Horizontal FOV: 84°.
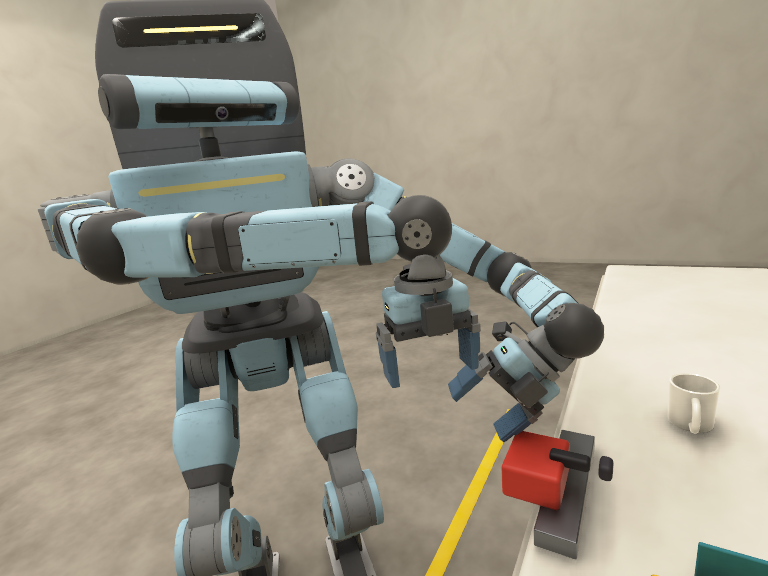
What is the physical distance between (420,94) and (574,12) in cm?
166.3

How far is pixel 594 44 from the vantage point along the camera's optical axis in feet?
12.923

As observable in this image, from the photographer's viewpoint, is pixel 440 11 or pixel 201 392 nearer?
pixel 201 392

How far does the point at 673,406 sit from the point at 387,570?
108.5cm

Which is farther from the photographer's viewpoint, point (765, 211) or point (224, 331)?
point (765, 211)

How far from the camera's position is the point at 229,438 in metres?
1.051

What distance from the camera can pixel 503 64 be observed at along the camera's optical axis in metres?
4.362

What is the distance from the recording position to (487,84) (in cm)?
449.4

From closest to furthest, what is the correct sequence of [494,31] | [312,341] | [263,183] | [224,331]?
[263,183] → [224,331] → [312,341] → [494,31]

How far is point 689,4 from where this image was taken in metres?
3.542

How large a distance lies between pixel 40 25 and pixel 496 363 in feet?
17.106

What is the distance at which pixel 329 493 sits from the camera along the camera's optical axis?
40.10 inches

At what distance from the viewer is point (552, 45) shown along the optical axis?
410.4 centimetres

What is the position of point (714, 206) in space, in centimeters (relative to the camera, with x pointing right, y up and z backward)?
(296.8, 73.2, -385.6)

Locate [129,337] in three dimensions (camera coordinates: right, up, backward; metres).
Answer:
(-2.277, -0.443, -3.842)

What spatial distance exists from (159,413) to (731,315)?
8.823 feet

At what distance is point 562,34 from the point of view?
4038 millimetres

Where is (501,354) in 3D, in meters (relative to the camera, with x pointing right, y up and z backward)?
(0.165, -0.093, -0.603)

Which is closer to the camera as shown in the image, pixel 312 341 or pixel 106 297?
pixel 312 341

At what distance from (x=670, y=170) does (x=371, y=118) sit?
127.57 inches

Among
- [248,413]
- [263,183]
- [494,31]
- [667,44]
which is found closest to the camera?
[263,183]

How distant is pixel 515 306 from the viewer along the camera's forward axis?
3535 mm

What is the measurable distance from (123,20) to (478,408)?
2.033 meters
